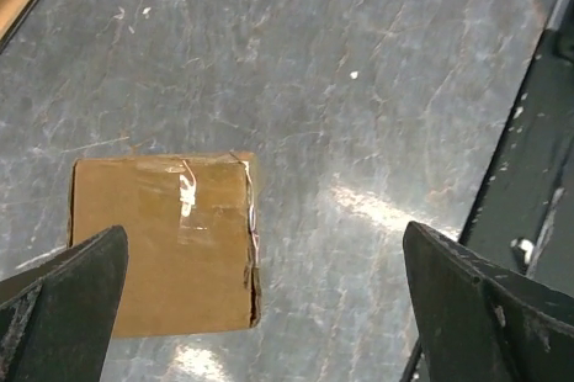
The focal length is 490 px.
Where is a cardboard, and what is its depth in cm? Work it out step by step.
Position in the image: (185, 208)
Endpoints: (162, 155), (168, 334)
Span in pixels = √((168 - 162)² + (334 - 155)²) = 179 px
True span ≈ 6.9 cm
Depth = focal length · true span / span in pixels = 490 · 6.9 / 179 = 18.9 cm
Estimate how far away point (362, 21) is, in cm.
46.7
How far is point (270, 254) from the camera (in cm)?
42.0
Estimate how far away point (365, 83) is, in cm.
45.6
